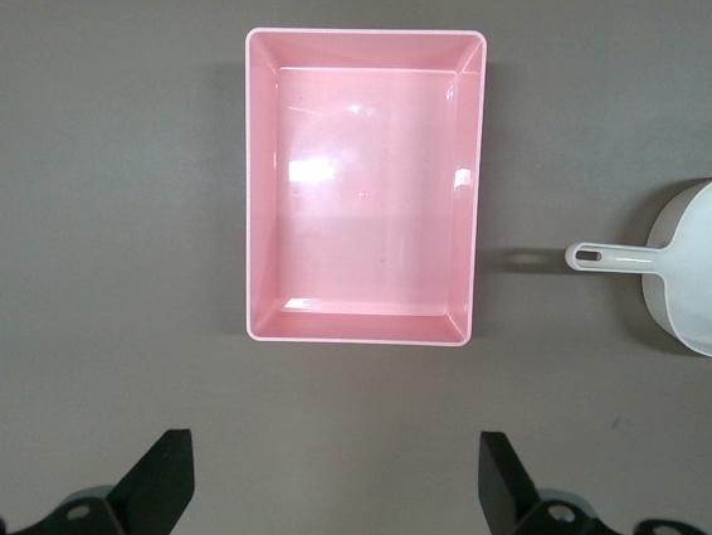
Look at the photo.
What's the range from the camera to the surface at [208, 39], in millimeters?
591
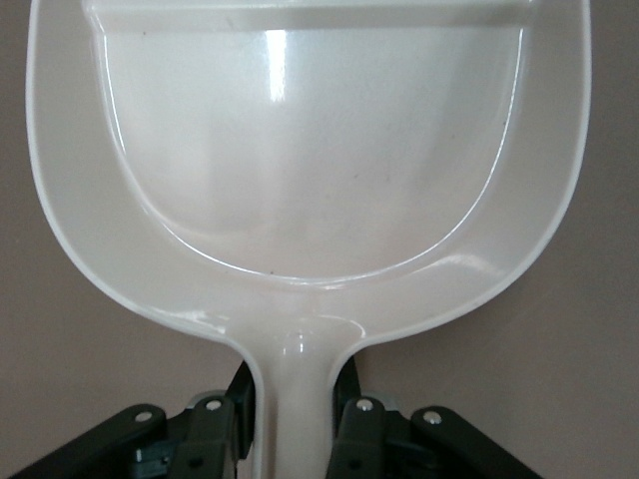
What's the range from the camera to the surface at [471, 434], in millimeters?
102
